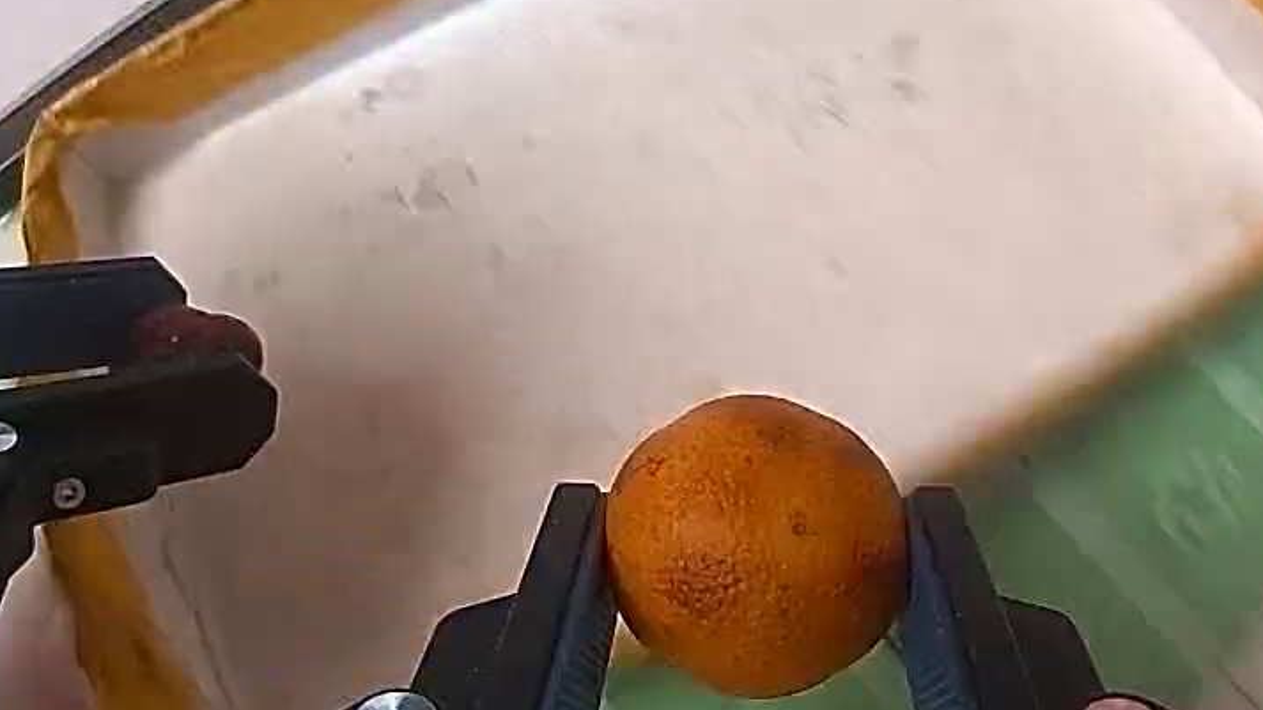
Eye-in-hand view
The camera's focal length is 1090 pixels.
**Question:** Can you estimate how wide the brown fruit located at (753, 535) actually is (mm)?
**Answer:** Somewhere near 30 millimetres.

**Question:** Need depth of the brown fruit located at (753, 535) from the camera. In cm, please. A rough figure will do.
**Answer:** Looks like 10 centimetres.

